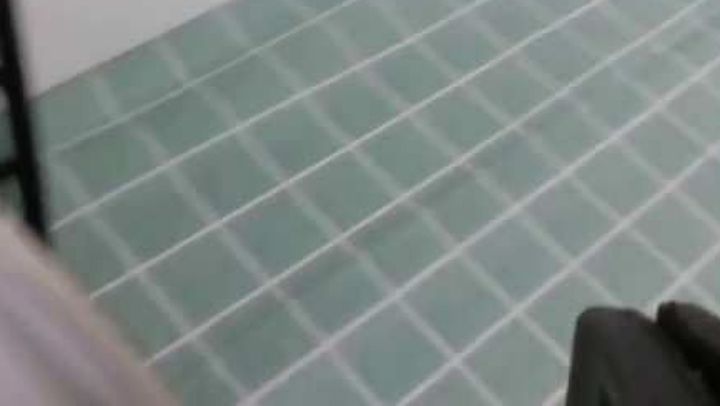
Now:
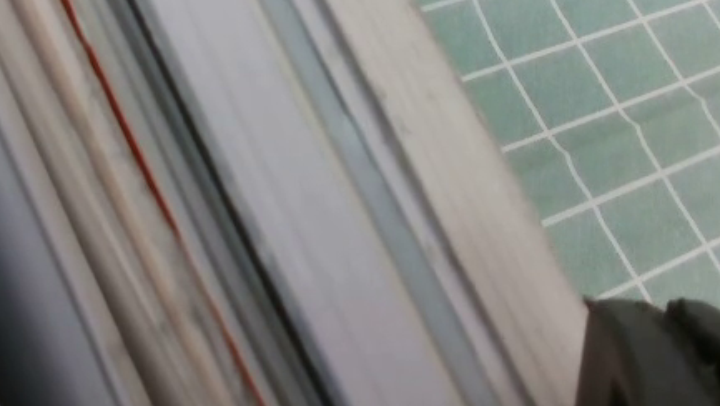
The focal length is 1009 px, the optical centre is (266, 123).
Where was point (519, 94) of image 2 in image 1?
[238, 248]
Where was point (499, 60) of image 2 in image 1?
[208, 222]
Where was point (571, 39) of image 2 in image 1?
[280, 183]
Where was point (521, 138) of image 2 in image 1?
[247, 292]
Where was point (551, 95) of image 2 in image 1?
[271, 241]
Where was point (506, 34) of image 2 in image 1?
[215, 194]
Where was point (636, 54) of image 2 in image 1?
[348, 179]
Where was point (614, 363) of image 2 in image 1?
on the gripper
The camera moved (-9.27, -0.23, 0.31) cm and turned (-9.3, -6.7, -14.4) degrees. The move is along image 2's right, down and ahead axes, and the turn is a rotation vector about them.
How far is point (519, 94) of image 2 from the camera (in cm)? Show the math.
In image 1: (238, 248)
Lens distortion: small
With the camera's turn undone = (238, 248) rotated by (9.3, 6.7, 14.4) degrees = (345, 89)
Shift in x = 345 - 519 = -174 px
Pixels from centre = 345 - 266 = 79 px
Depth = (focal length * move right - pixels from centre * move ahead) / shift = (1009 * (-9.27) - 79 * 0.31) / (-174) = (-9353.43 - 24.49) / (-174) = -9377.92 / (-174) = 53.9 cm
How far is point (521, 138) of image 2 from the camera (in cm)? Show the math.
In image 1: (247, 292)
Lens distortion: small
With the camera's turn undone = (247, 292) rotated by (9.3, 6.7, 14.4) degrees = (343, 133)
Shift in x = 343 - 521 = -178 px
Pixels from centre = 343 - 266 = 77 px
Depth = (focal length * move right - pixels from centre * move ahead) / shift = (1009 * (-9.27) - 77 * 0.31) / (-178) = (-9353.43 - 23.87) / (-178) = -9377.3 / (-178) = 52.7 cm
